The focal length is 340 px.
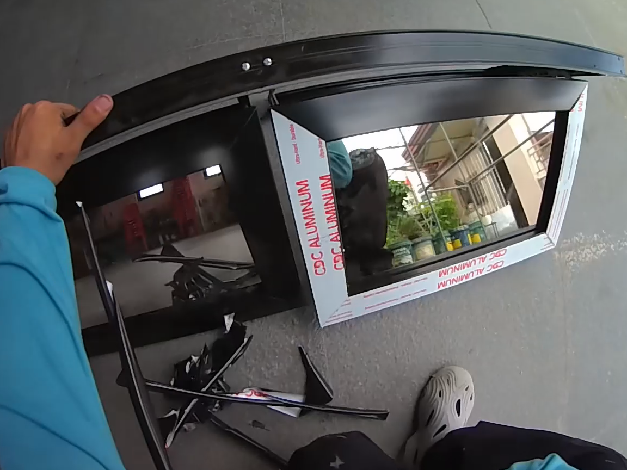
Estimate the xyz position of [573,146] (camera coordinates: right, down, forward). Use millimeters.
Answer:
(481, -174, 472)

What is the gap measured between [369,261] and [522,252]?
40.1 cm

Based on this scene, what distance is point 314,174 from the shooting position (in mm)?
414

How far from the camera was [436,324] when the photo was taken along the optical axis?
62.7cm

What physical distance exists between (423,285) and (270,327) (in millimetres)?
293

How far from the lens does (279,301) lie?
23.55 inches

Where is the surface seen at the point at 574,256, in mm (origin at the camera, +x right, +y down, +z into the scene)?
(660, 44, 660)

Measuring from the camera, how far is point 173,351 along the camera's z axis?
54.9cm

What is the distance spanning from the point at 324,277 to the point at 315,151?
202 mm

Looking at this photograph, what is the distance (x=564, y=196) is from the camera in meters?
0.533

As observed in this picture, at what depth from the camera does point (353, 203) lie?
1.543 ft

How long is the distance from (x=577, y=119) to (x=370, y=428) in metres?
0.717

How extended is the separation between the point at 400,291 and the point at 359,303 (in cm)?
7.6

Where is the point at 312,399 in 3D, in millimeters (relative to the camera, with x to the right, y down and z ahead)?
(-4, 309, 580)

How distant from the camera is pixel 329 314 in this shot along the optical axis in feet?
1.817

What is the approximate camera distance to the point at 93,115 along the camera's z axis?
24.1 cm

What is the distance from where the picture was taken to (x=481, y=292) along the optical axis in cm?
63.6
